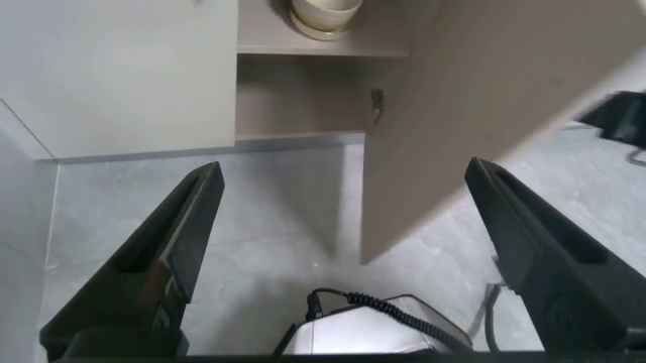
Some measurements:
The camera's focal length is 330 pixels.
If you stretched a string from pixel 285,129 straight to pixel 51,200, how long would it be (centimeters)? No need to be exact.
56
What distance separates pixel 256,157 from pixel 240,109 (centimeters)? No need to be exact.
15
whether pixel 635,187 is farther from the viewer than pixel 51,200
Yes.
